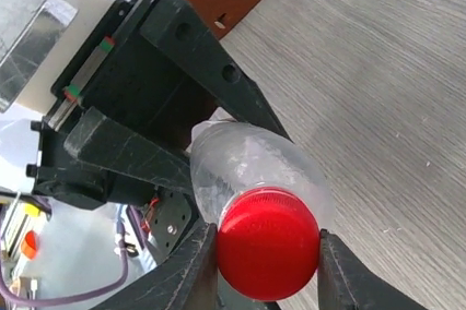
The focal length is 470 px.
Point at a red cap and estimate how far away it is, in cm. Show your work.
Pixel: (269, 230)
Opposite edges: (268, 188), (268, 300)
Apparent span = 300 − 188 = 112 px
Actual span ≈ 3.3 cm
Depth = focal length × actual span ÷ apparent span = 470 × 3.3 ÷ 112 = 13.8 cm
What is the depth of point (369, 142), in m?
0.365
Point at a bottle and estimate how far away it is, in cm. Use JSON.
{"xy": [263, 195], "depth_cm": 13.7}
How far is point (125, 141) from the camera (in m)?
0.202
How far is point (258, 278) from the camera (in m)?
0.137
